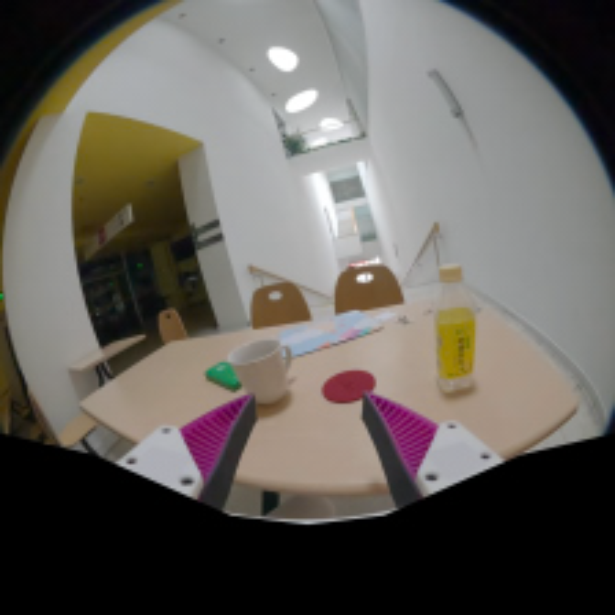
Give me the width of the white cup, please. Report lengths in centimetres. around 8.4 centimetres
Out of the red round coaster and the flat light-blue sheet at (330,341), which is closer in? the red round coaster
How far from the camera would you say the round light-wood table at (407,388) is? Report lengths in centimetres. around 32.6 centimetres
